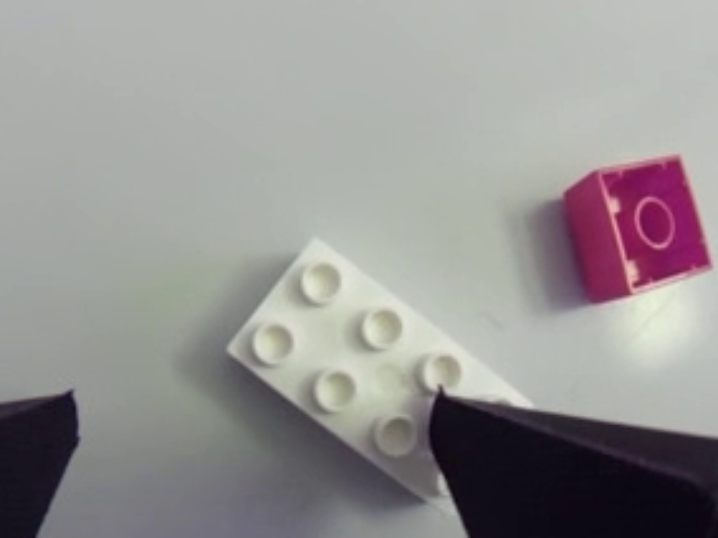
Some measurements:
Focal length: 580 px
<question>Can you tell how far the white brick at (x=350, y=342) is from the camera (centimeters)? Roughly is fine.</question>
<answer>around 12 cm</answer>
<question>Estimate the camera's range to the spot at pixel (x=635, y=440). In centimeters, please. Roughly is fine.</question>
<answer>around 7 cm</answer>
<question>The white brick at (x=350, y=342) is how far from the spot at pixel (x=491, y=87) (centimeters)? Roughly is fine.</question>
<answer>around 9 cm</answer>
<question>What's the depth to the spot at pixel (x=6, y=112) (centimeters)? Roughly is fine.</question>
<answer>around 14 cm</answer>
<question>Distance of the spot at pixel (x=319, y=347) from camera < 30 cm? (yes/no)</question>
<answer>yes</answer>
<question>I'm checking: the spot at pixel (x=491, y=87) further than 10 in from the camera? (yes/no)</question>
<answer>no</answer>
